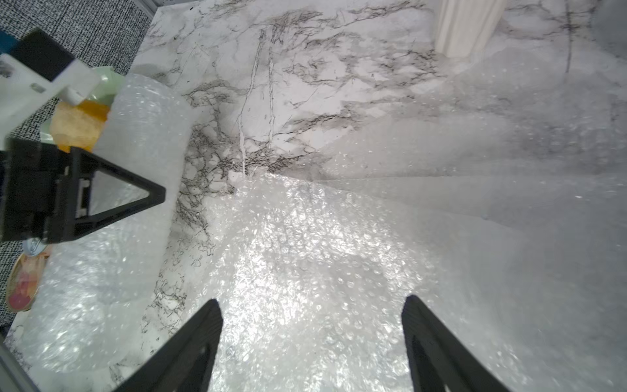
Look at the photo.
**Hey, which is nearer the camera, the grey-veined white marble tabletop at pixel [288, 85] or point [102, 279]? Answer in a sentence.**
In the depth comparison of the grey-veined white marble tabletop at pixel [288, 85] and point [102, 279], the closer one is point [102, 279].

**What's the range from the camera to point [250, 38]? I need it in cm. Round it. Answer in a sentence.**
Point [250, 38] sits 40 centimetres from the camera.

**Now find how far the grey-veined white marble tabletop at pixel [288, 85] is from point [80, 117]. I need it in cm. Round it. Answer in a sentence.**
Measured point to point, point [80, 117] and the grey-veined white marble tabletop at pixel [288, 85] are 33 centimetres apart.

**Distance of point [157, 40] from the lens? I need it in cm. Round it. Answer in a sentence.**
In this image, the depth of point [157, 40] is roughly 51 centimetres.

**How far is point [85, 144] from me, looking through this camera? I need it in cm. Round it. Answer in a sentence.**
Point [85, 144] sits 34 centimetres from the camera.

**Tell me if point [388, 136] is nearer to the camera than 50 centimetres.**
yes

